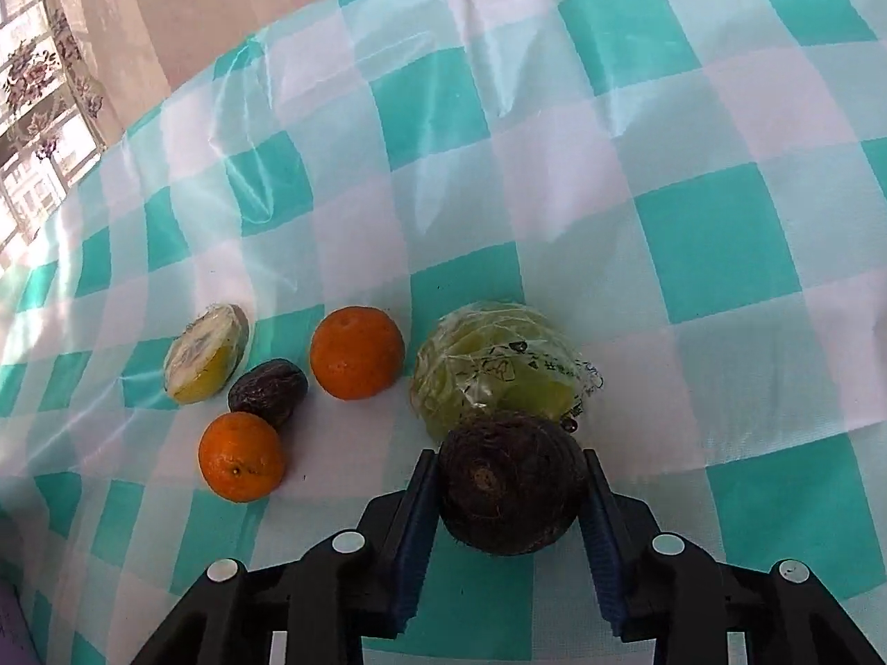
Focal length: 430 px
[request] Toward the small dark fruit seen at [513, 475], how far does the pale cut fruit seen at [209, 350] need to go in each camera direction: left/right, up/down, forward/back? (in centimeters)
[reply] 16.8 right, 3.2 down and 9.8 back
[request] Would the small dark fruit seen at [513, 475] be narrow enough to fit between fingers spread 2 cm apart? Answer yes or no.
[reply] No
